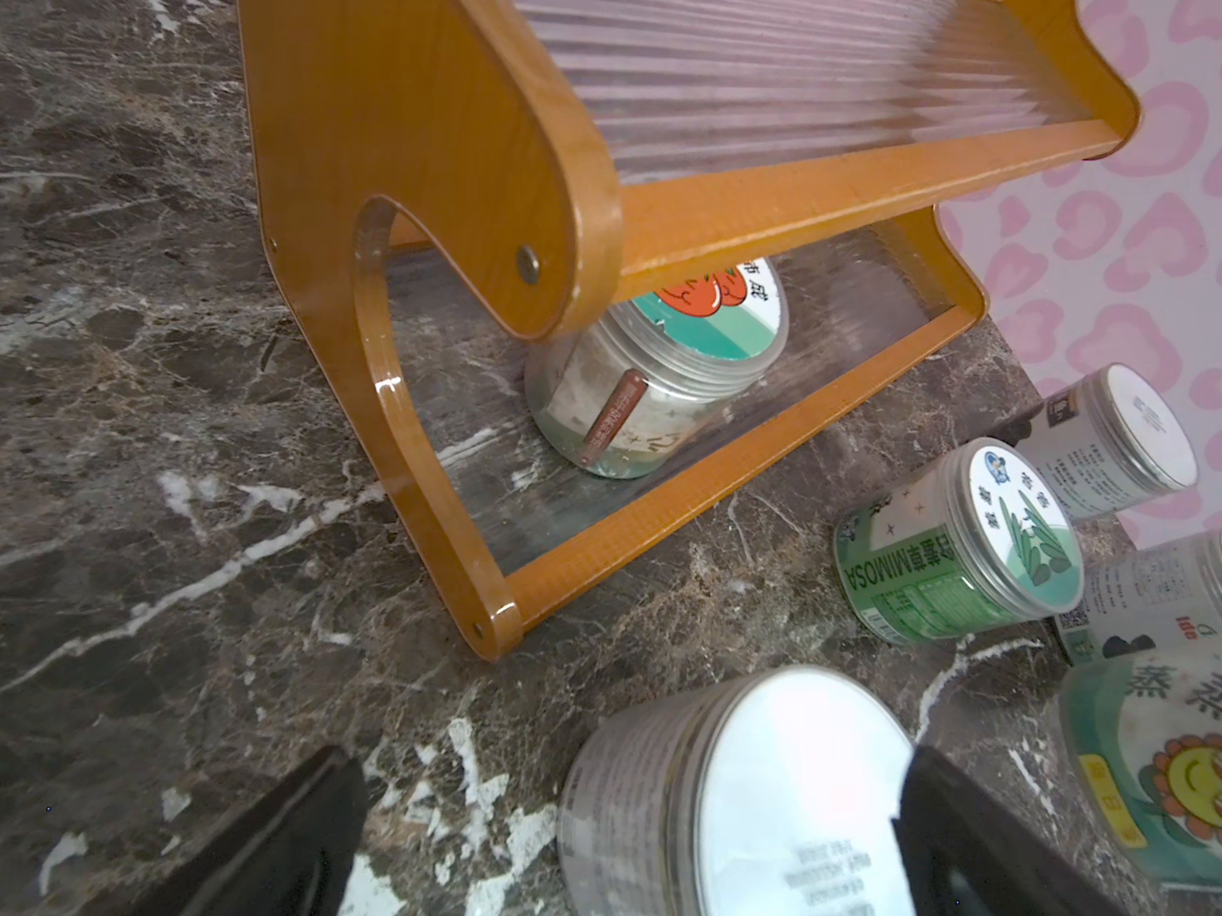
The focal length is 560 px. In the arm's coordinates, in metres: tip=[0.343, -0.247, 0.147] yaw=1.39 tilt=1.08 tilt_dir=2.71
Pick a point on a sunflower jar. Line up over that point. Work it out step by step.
Sunflower jar: pixel (1192, 772)
Going straight down, the gripper lands at: (467, 803)
Gap right in the picture ≈ 0.240 m
Gap up in the picture ≈ 0.009 m
Picture right, in the arm's axes = (cos(yaw), sin(yaw)) = (cos(1.39), sin(1.39)) = (0.180, 0.984)
Picture up, in the arm's axes = (-sin(yaw), cos(yaw)) = (-0.984, 0.180)
Move = gap right × picture right + gap up × picture up = 0.240 × (0.180, 0.984) + 0.009 × (-0.984, 0.180) = (0.034, 0.238) m
Target = tip + move = (0.343, -0.247) + (0.034, 0.238) = (0.377, -0.009) m
Length of the move = √(0.034² + 0.238²) = 0.240 m
Already lined up (within 0.02 m)? 0.240 ≥ 0.02, so no
